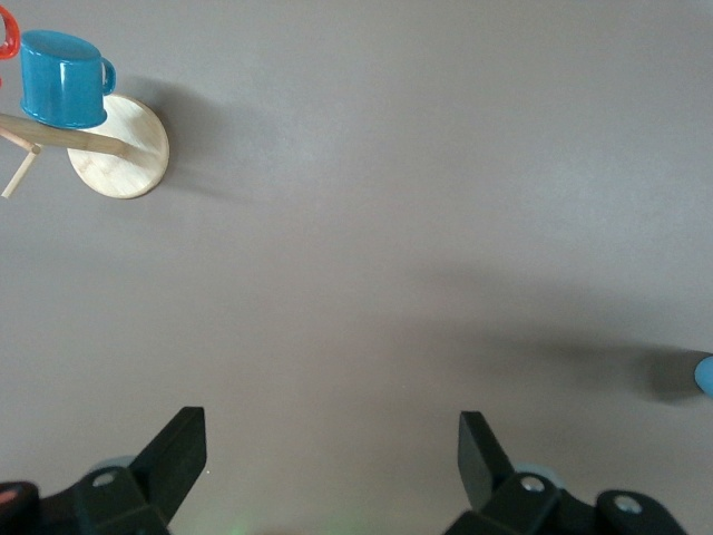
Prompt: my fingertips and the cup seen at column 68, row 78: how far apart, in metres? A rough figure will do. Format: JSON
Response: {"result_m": 0.44}

